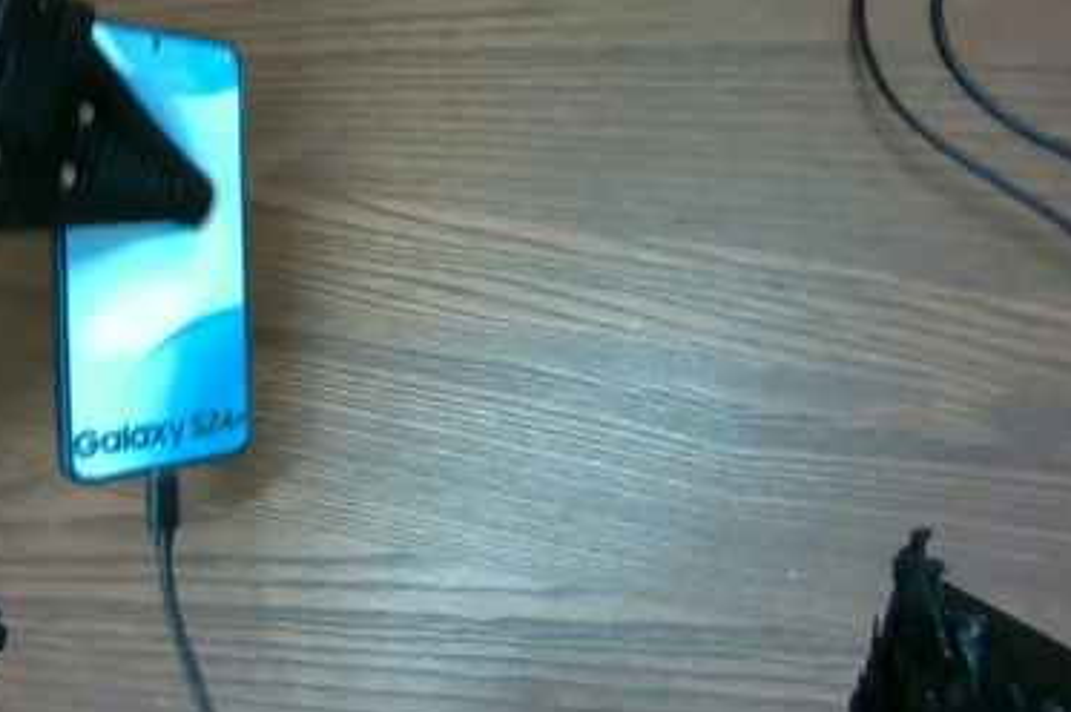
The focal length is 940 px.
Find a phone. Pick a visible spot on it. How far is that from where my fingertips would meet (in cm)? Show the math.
Where the fingertips would meet: pixel (428, 619), depth ≈ 9.5 cm
Phone: pixel (156, 414), depth ≈ 33.4 cm
Ahead = object depth − fingertip depth = 33.4 − 9.5 = 23.9 cm
Right of the fingertips ≈ -9.8 cm
Down from the fingertips ≈ 1.5 cm
Total distance = √(ahead² + right² + down²) = √(23.9² + (-9.8)² + 1.5²) = 25.9 cm
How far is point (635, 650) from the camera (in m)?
0.389
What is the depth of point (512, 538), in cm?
40.8
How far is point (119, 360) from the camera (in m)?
0.328
